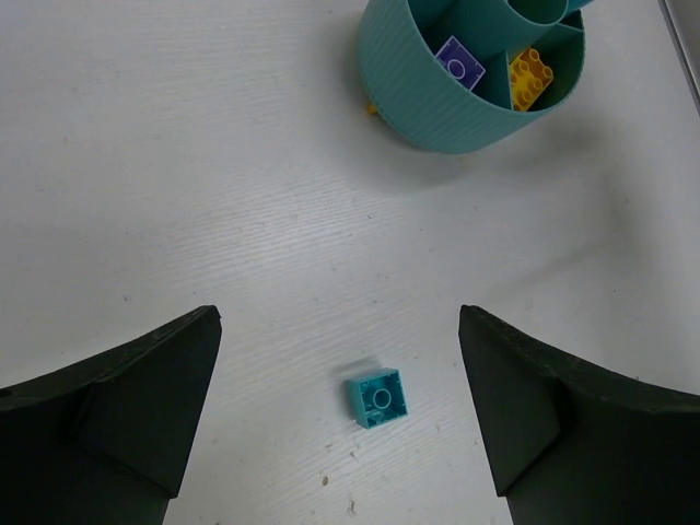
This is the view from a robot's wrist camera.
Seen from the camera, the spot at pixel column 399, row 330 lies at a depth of 0.321m.
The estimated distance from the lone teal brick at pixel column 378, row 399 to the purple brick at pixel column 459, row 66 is 0.226m.
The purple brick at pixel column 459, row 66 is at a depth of 0.273m.
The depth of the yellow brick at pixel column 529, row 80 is 0.306m.
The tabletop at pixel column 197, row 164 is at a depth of 0.283m.
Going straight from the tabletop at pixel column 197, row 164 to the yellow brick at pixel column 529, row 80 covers 0.241m.
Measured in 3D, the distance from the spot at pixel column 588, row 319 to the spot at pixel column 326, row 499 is 0.283m.
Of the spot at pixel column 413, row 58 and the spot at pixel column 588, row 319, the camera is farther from the spot at pixel column 588, row 319.
